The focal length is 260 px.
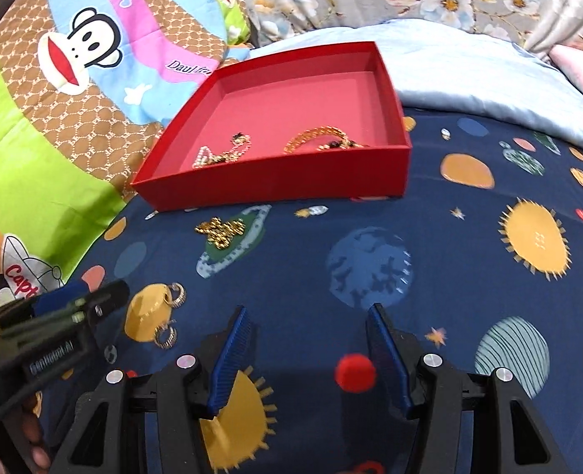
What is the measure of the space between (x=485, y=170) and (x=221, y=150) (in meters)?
0.269

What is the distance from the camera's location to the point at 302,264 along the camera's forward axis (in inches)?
6.15

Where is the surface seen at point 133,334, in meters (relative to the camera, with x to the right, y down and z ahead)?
(-0.114, 0.067, 0.148)

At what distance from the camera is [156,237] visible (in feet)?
0.703

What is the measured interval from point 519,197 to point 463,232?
0.253 feet

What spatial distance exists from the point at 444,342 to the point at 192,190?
210 millimetres

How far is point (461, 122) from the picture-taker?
23.8cm

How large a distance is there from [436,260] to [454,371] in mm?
85

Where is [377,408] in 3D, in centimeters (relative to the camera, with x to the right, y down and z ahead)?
(3.8, 7.8, 9.3)

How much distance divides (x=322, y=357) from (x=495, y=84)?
45.3 centimetres

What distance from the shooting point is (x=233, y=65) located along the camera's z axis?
31.4 centimetres

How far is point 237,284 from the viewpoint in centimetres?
15.9

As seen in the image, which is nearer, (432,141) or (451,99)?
(432,141)

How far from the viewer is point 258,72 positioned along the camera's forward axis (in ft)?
1.057

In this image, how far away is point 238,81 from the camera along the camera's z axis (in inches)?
13.25

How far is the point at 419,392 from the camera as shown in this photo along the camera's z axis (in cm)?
6.1

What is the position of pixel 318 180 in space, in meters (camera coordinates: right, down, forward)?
(0.019, -0.040, 0.175)

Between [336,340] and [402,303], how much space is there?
0.040m

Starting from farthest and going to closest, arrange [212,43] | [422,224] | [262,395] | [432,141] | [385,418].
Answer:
1. [212,43]
2. [432,141]
3. [422,224]
4. [262,395]
5. [385,418]

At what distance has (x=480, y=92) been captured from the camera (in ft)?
0.750

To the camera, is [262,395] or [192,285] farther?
[192,285]

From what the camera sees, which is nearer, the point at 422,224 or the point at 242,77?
the point at 422,224

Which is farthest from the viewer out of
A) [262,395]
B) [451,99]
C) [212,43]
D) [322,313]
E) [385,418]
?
[212,43]
